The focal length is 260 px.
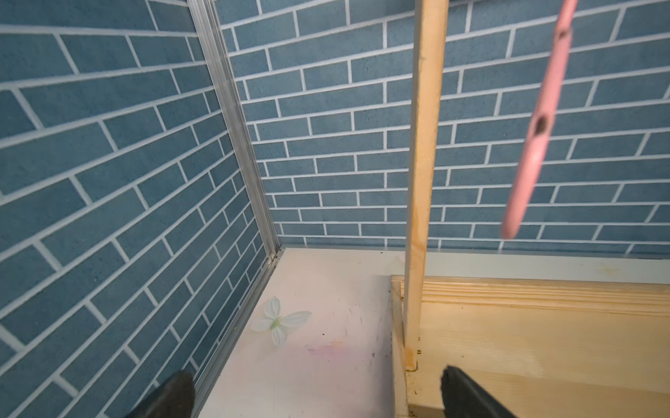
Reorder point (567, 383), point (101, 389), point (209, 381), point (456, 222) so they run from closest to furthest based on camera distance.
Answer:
1. point (101, 389)
2. point (567, 383)
3. point (209, 381)
4. point (456, 222)

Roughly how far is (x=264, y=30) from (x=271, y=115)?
136 millimetres

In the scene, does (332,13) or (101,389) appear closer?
(101,389)

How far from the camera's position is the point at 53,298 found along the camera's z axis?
0.248 meters

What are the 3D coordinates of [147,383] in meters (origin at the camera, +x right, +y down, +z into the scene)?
(-0.281, 0.245, 0.347)

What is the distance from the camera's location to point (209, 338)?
470 millimetres

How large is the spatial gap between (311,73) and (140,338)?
499 millimetres

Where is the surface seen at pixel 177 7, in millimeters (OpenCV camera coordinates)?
(-259, -309, 422)

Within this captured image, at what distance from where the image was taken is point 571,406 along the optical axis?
31.8cm

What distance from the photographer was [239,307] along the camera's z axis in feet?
1.848

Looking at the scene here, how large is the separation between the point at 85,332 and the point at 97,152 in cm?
20.5

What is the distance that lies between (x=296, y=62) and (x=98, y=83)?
1.004 ft

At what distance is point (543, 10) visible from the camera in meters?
0.404

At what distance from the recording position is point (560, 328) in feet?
1.326

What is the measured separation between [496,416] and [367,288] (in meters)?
0.455

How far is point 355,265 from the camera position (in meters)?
0.567

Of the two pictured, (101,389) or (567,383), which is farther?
(567,383)

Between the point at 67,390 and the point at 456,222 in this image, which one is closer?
the point at 67,390

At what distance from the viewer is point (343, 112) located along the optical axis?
0.514 metres

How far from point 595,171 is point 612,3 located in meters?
0.236

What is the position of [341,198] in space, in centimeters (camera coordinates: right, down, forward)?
(1.2, -2.1, 60.5)

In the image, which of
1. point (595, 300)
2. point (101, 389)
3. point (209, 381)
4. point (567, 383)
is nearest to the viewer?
point (101, 389)

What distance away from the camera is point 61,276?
25.6cm
